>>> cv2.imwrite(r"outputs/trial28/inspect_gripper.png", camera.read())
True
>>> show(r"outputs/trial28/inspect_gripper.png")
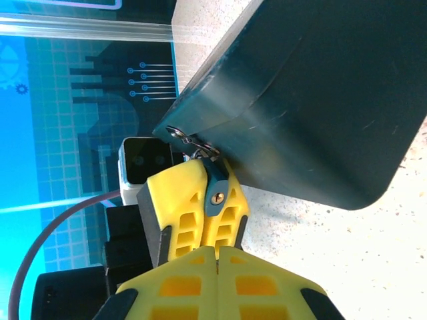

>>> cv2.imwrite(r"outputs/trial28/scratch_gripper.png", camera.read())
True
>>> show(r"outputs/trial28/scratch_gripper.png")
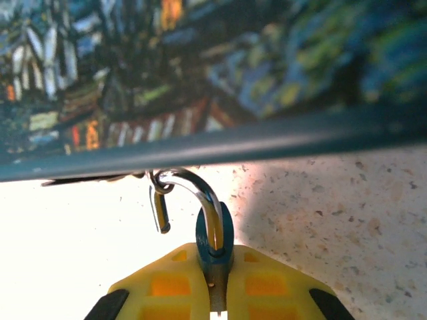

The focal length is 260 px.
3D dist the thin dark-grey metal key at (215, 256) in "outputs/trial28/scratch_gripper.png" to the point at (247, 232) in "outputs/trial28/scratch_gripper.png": 3.3 cm.
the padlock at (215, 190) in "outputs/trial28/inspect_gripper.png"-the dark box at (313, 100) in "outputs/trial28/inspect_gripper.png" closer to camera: The dark box.
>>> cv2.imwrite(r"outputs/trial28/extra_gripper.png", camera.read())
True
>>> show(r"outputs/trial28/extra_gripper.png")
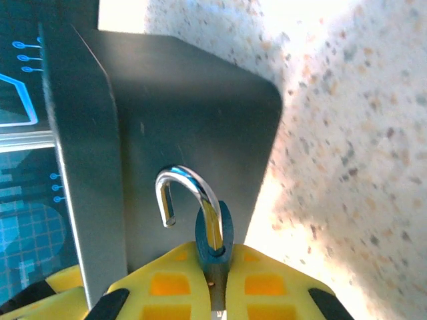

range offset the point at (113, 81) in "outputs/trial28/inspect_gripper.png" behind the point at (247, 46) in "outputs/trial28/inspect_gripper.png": 71.5 cm.
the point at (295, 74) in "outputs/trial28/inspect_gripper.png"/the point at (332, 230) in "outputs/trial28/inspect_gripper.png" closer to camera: The point at (295, 74) in "outputs/trial28/inspect_gripper.png".
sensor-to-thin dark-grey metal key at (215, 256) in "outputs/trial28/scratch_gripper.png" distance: 7.3 cm.
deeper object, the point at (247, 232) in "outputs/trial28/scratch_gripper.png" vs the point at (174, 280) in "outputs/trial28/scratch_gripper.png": The point at (247, 232) in "outputs/trial28/scratch_gripper.png".
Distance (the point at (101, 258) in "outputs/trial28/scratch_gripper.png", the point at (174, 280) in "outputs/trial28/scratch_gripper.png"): 10.9 cm.
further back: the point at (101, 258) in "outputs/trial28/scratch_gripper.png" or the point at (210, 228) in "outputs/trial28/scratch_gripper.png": The point at (101, 258) in "outputs/trial28/scratch_gripper.png".
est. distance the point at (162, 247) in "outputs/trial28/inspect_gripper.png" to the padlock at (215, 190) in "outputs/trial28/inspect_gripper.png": 4.2 cm.
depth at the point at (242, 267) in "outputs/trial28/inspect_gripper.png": 7.4 cm.
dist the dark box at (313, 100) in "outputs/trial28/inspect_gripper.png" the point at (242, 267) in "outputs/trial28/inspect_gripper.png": 5.6 cm.
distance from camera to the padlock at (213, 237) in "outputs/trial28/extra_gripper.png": 7.1 cm.
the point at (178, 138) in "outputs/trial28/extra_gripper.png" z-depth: 8.0 cm.
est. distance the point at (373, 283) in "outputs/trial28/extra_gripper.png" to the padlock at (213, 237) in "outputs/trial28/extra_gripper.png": 5.0 cm.
